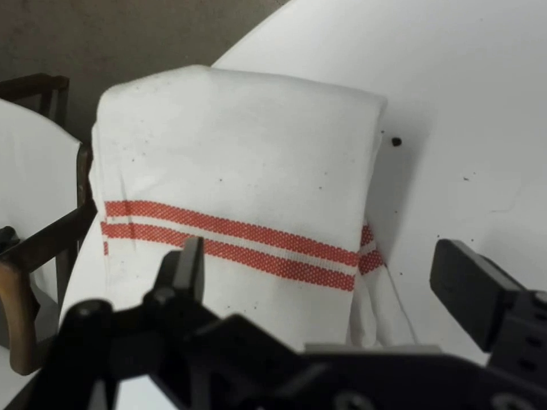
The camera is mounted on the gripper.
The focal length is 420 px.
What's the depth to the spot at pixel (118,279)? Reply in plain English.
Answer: From the lens, the spot at pixel (118,279) is about 244 mm away.
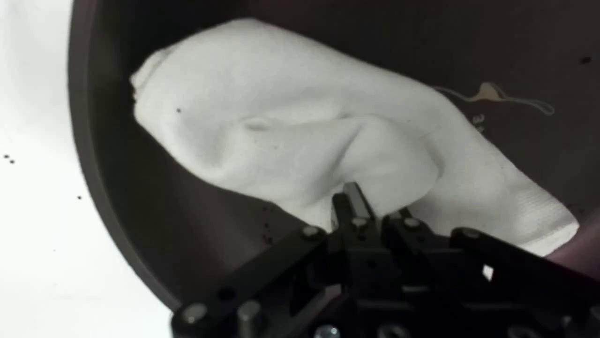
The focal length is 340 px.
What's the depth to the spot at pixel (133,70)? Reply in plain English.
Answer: From the lens, the spot at pixel (133,70) is about 140 mm away.
